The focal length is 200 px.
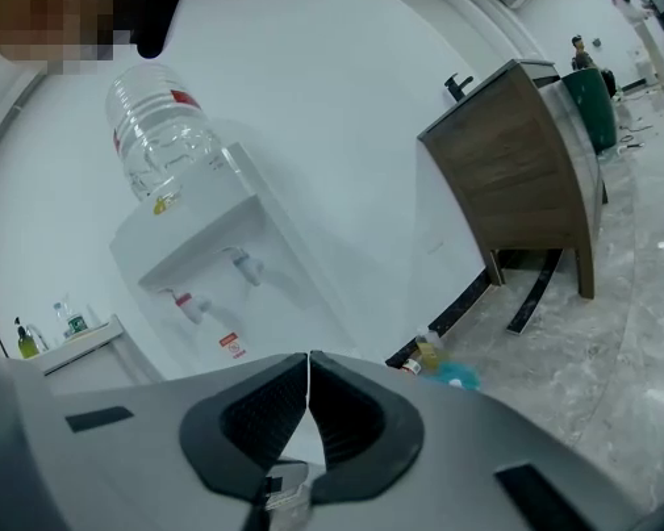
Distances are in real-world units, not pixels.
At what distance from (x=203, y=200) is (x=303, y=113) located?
1.836 ft

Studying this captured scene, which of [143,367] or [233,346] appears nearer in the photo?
[233,346]

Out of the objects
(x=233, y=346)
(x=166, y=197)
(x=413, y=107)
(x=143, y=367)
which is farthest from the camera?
(x=413, y=107)

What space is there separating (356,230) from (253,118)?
53.0 centimetres

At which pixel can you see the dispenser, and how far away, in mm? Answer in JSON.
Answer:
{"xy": [201, 266], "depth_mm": 281}

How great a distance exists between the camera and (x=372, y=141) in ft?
2.115

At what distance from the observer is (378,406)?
0.193ft

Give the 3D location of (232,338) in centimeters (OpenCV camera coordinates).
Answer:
(-16.5, 12.6, 30.0)

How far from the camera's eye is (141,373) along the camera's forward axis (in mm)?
497

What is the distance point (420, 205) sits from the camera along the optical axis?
27.74 inches

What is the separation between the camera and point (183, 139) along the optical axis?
0.288 m

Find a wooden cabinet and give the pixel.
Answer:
(518, 166)

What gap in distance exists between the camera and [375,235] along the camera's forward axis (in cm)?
67.1

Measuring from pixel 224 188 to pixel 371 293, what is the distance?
22.17 inches

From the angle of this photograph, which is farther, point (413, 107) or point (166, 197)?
point (413, 107)

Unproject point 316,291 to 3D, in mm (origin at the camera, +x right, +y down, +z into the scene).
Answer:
(-23, 39, 296)

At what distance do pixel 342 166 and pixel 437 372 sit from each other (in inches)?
30.13

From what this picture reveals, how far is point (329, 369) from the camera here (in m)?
0.085

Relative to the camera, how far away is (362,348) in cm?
31.6
